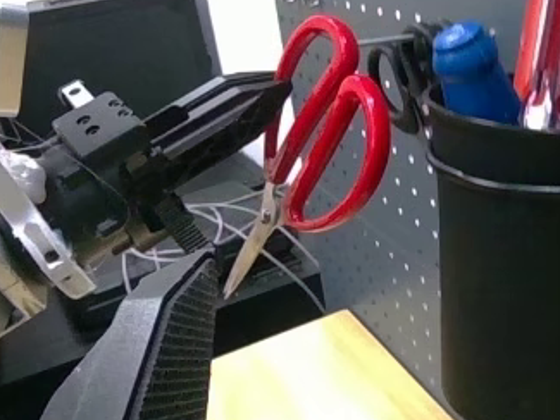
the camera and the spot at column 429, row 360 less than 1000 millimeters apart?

yes

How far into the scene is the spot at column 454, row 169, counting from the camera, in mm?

191 millimeters

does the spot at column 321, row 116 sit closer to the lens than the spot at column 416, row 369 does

yes

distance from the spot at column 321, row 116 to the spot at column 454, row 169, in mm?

126 millimeters

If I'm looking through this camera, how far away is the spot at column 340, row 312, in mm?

634 millimeters

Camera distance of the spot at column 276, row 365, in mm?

579 millimeters

